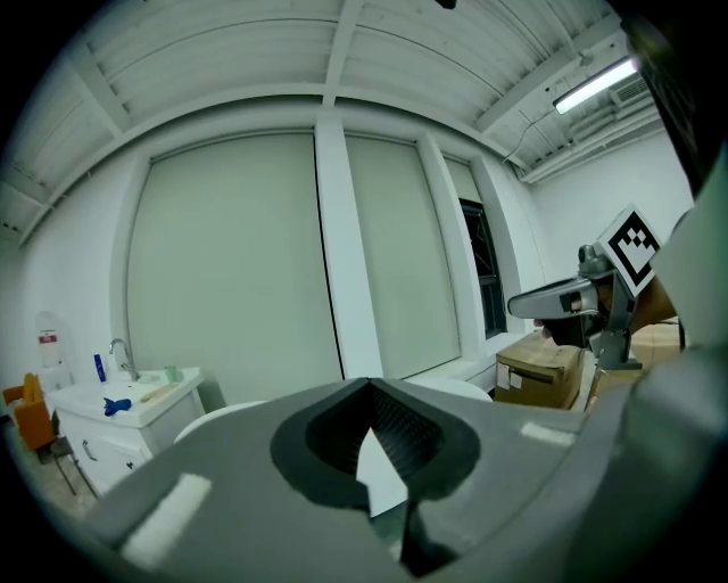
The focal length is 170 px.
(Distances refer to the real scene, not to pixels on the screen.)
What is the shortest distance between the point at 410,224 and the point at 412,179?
0.468 meters

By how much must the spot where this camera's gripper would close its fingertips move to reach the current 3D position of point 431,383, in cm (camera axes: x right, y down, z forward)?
(36.1, 46.2, 78.9)

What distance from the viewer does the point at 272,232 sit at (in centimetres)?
93.3

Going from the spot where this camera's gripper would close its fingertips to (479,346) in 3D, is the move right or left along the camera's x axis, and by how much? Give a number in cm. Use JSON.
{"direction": "right", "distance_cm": 84.0}

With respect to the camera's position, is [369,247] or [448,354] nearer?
[369,247]

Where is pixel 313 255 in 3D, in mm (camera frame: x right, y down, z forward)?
(-329, -232, 1002)

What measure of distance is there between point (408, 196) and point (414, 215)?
0.584 ft

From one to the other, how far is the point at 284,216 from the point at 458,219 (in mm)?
1244

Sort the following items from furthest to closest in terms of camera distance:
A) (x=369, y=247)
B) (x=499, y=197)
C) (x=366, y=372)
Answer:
(x=499, y=197), (x=369, y=247), (x=366, y=372)

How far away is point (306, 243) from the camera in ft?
3.262

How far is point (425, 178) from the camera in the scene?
135.0cm

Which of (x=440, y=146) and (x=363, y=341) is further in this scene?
(x=440, y=146)

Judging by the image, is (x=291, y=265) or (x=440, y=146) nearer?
(x=291, y=265)

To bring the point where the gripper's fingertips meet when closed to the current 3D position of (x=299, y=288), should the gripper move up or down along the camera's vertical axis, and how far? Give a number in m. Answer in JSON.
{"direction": "up", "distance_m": 0.085}

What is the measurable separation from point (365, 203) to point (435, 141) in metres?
1.000

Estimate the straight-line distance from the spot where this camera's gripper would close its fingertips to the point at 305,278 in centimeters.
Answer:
95.7

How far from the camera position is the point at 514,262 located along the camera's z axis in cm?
142.4

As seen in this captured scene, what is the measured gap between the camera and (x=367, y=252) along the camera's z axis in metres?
1.126

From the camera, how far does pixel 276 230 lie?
942mm

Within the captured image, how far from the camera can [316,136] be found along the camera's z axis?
0.977 meters

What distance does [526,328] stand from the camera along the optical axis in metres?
1.380

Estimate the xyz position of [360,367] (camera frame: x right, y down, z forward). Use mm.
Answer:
(-43, 405, 909)

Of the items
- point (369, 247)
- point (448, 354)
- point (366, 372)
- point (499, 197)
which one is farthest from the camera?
point (499, 197)

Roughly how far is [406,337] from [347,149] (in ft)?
5.017

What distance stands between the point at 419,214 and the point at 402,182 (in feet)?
1.017

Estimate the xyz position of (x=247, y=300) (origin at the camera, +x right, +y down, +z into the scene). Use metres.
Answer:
(-0.683, 0.034, 0.863)

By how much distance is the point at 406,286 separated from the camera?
1192mm
